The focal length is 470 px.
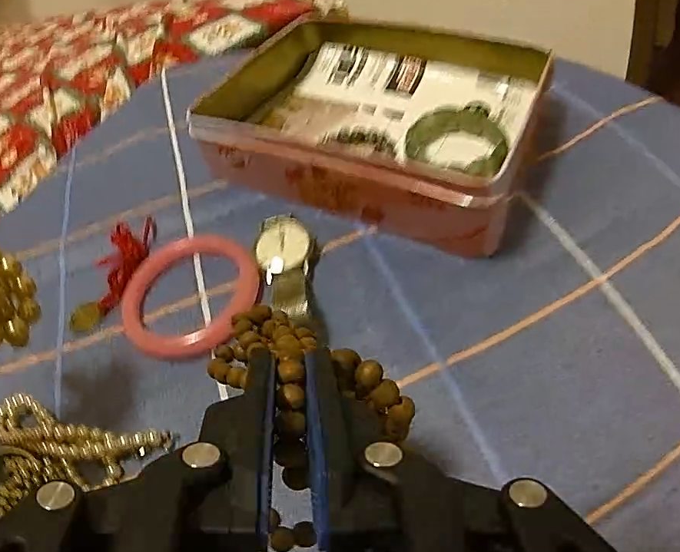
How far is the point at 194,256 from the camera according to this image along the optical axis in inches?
10.22

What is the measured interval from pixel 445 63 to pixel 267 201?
167mm

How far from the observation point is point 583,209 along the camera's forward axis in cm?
23.2

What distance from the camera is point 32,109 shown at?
0.442 meters

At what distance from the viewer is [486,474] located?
0.528ft

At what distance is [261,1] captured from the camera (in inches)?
22.33

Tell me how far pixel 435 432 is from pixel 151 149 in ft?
0.939

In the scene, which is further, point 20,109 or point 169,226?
point 20,109

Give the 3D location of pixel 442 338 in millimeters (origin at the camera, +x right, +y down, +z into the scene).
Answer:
(45, 28, 202)

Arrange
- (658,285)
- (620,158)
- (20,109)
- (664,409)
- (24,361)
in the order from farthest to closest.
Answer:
(20,109), (620,158), (24,361), (658,285), (664,409)

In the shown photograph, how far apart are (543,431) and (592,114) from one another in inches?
8.58

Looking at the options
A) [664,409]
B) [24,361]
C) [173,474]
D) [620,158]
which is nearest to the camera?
[173,474]

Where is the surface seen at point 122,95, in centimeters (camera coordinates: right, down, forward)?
(-21.9, -18.3, 41.9)

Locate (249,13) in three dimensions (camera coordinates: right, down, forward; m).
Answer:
(-0.110, -0.337, 0.532)

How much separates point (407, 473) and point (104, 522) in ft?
0.166

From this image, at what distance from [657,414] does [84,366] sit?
0.273 m

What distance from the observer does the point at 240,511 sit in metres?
0.068

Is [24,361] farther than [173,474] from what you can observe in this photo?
Yes

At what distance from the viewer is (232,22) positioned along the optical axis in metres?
0.510

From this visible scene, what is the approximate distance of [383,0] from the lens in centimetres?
132.3

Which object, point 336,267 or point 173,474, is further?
point 336,267

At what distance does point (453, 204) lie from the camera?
207mm

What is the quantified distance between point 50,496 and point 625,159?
1.004 feet
